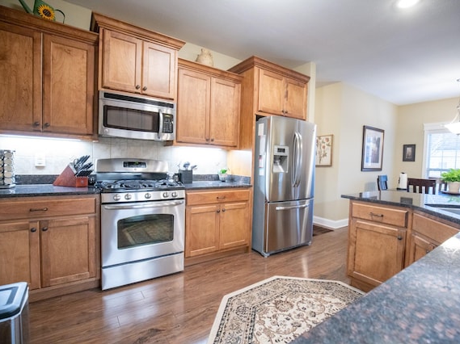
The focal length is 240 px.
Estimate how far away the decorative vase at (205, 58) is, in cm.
310.2
